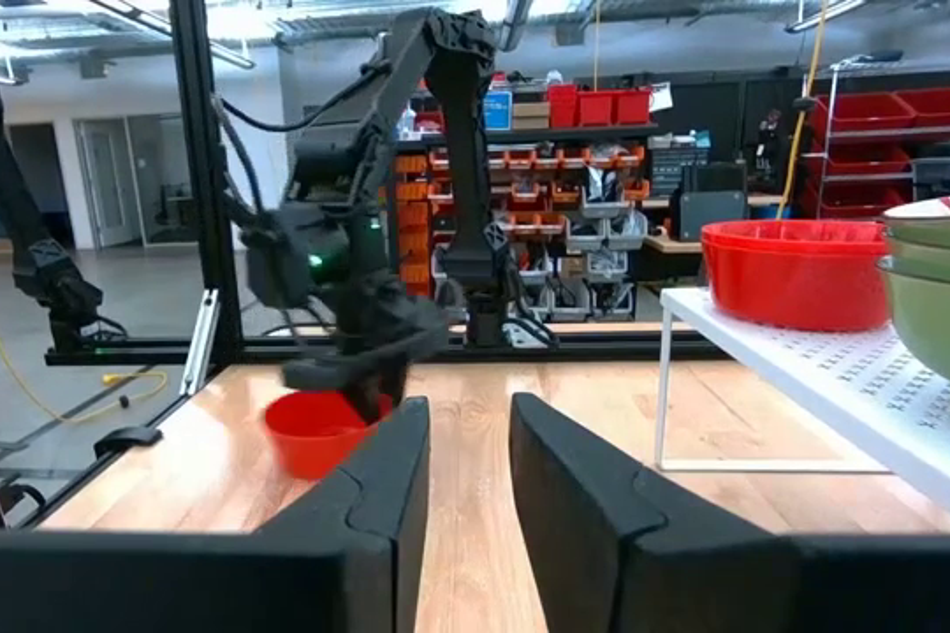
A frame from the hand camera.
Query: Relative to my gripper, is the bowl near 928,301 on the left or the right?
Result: right
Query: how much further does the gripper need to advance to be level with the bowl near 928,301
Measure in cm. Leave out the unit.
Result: 9.7
